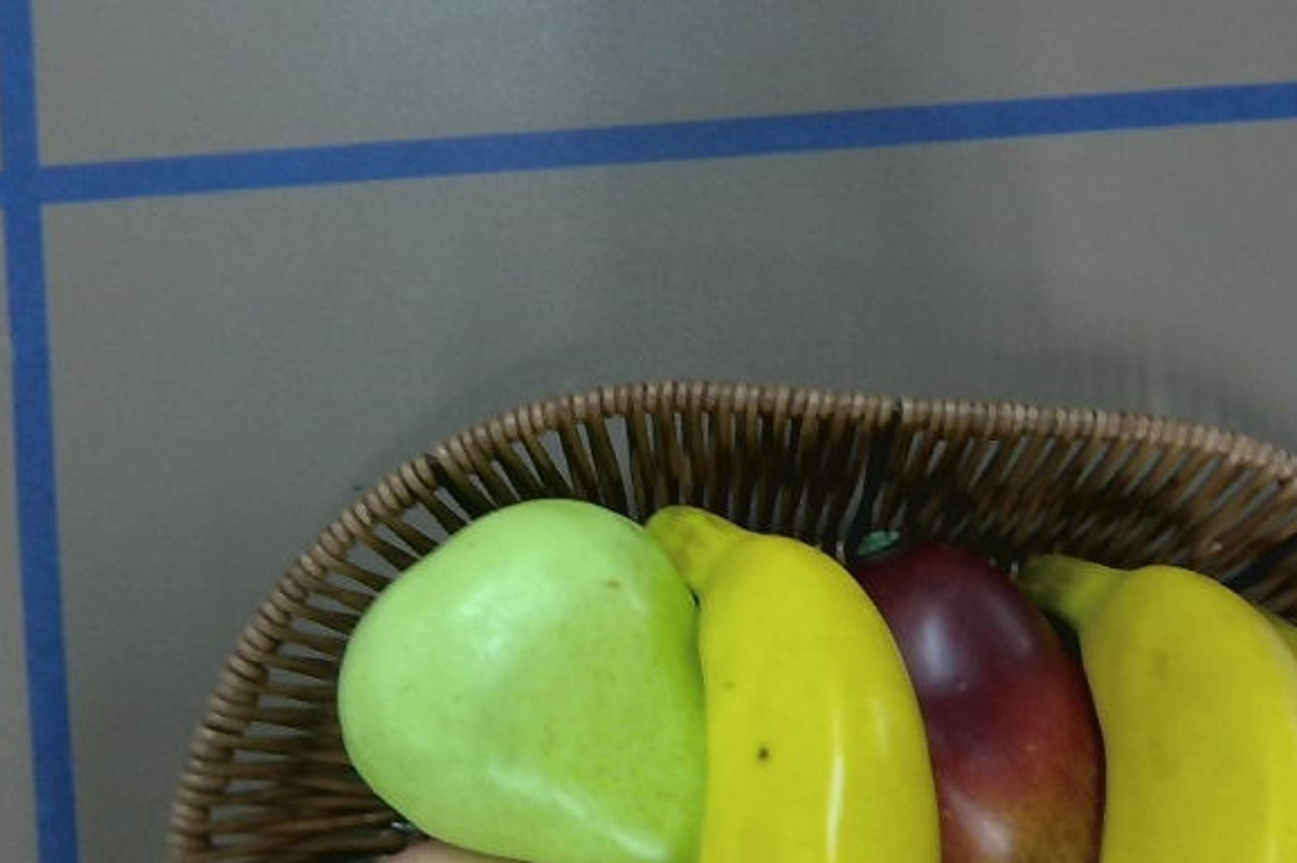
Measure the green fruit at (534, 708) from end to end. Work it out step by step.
Physical size ≈ 7.1 cm
Opposite edges: (492, 853), (595, 506)
Size in the image = √((595 − 492)² + (853 − 506)²) = 362 px
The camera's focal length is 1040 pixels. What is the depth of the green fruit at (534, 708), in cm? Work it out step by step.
Distance = focal length × physical size / size in the image = 1040 × 7.1 / 362 = 20.4 cm
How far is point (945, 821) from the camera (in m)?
0.197
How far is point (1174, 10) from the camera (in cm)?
27.8
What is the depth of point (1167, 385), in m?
0.277
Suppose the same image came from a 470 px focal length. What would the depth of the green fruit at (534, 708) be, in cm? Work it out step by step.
Distance = focal length × physical size / size in the image = 470 × 7.1 / 362 = 9.2 cm
